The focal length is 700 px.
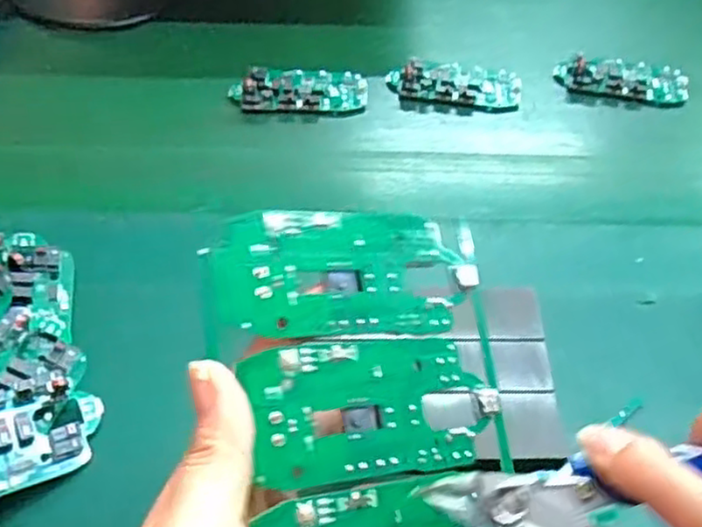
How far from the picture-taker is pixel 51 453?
12.68 inches

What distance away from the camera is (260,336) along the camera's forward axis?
230 mm

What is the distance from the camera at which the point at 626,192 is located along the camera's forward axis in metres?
0.45

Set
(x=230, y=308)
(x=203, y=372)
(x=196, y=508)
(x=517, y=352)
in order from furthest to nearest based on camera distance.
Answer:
(x=517, y=352) > (x=230, y=308) > (x=203, y=372) > (x=196, y=508)

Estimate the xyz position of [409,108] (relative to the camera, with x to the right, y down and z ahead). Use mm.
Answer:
(42, -111, 498)

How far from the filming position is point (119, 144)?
47.1 cm

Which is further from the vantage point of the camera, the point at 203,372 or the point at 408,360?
the point at 408,360

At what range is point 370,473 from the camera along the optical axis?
232 millimetres

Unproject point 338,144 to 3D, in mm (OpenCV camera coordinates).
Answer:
(-8, -81, 475)

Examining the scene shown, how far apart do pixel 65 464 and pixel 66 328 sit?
7.5 cm

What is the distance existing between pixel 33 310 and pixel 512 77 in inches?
14.04

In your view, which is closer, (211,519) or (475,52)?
(211,519)

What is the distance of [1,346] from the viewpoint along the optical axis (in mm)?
340

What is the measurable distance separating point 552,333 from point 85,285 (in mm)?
255

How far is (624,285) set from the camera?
0.39m

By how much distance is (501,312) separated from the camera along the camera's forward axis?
1.205 ft

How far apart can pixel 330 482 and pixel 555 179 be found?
11.65 inches

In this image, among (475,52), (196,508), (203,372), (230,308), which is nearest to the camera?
(196,508)

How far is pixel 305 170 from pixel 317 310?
23.2 cm

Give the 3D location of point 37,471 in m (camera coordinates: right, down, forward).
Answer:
(-0.140, 0.093, 0.317)

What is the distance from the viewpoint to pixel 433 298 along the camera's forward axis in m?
0.26

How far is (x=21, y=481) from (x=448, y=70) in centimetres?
38.1

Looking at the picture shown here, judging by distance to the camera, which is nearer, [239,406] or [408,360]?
[239,406]
